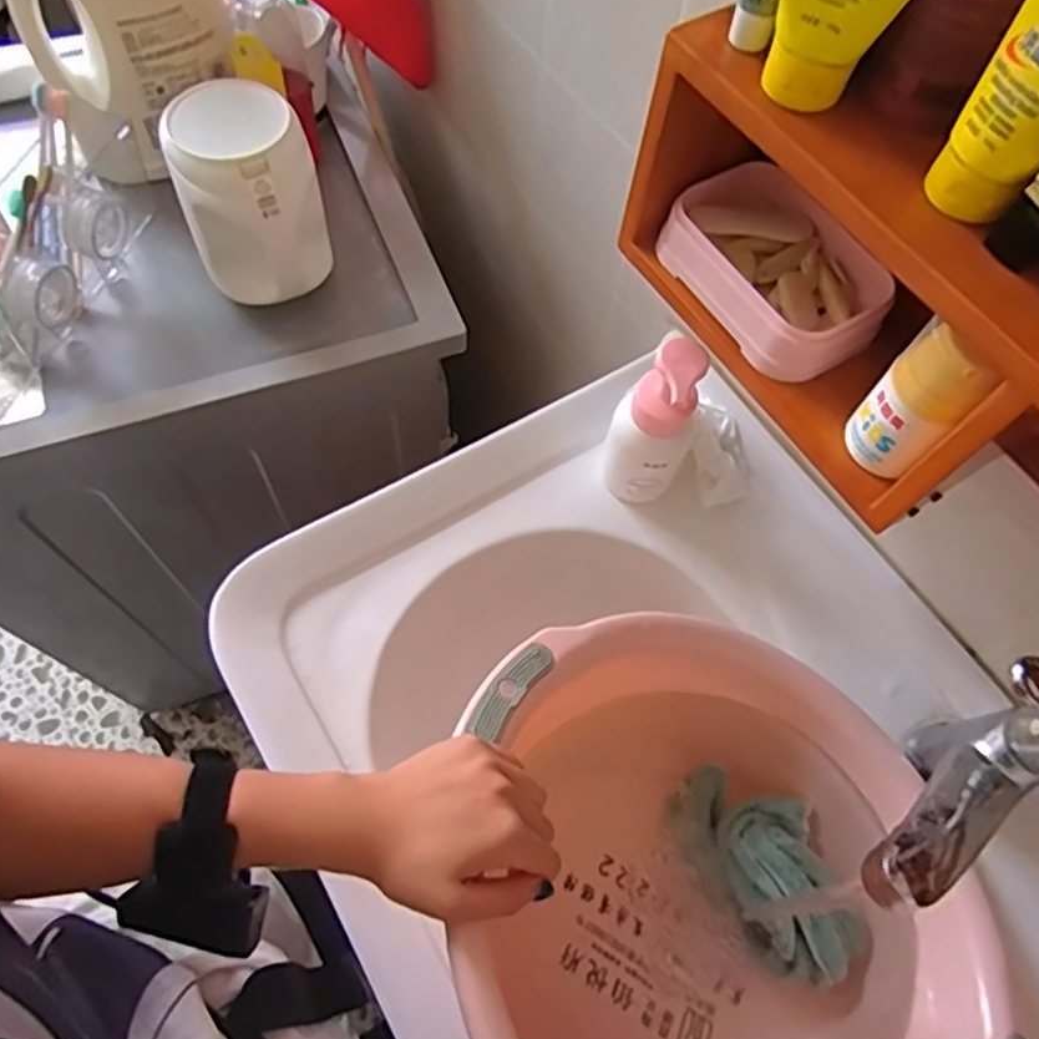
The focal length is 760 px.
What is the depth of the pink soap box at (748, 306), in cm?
45.9
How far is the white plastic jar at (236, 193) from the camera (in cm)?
69.9
